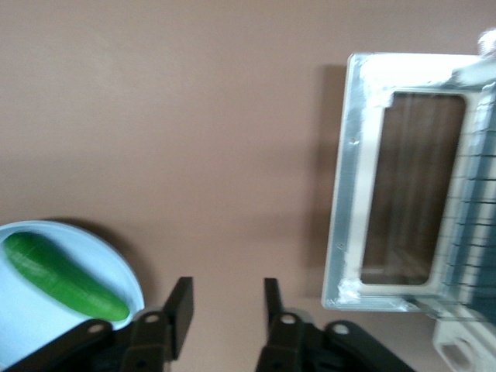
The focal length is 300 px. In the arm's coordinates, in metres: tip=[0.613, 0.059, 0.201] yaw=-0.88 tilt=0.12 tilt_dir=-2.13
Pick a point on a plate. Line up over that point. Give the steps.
Plate: at (33, 318)
Where the gripper would land: (237, 189)
Error right in the image ≈ -0.271 m
Error up in the image ≈ -0.166 m
Image right, in the arm's axes = (cos(yaw), sin(yaw)) = (cos(-0.88), sin(-0.88)) = (0.637, -0.771)
Image up, in the arm's axes = (-sin(yaw), cos(yaw)) = (0.771, 0.637)
Move = error right · image right + error up · image up = -0.271 · (0.637, -0.771) + (-0.166) · (0.771, 0.637) = (-0.301, 0.103) m
Target = tip + move = (0.613, 0.059) + (-0.301, 0.103) = (0.312, 0.162) m
Distance to move = √((-0.301)² + 0.103²) = 0.318 m
Already lined up (within 0.02 m)? 0.318 ≥ 0.02, so no
